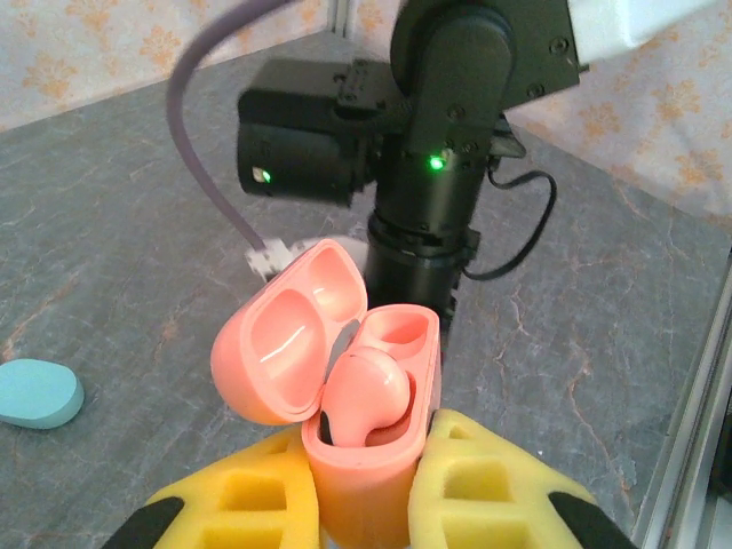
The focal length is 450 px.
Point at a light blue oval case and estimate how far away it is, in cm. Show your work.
Location: (41, 394)
Endpoints: (42, 360), (42, 428)
Size in the image = 428 − 360 = 68 px
Real size ≈ 4.6 cm
Distance = focal length × real size / size in the image = 450 × 4.6 / 68 = 30.4 cm
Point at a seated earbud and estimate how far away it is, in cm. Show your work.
Location: (367, 386)
Endpoints: (328, 418), (398, 367)
Size in the image = √((398 − 328)² + (418 − 367)²) = 87 px
Real size ≈ 1.5 cm
Distance = focal length × real size / size in the image = 450 × 1.5 / 87 = 7.8 cm
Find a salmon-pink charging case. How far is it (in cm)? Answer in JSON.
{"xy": [270, 353], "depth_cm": 7.8}
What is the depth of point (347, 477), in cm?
6.9
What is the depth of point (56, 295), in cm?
37.1
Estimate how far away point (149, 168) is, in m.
0.49
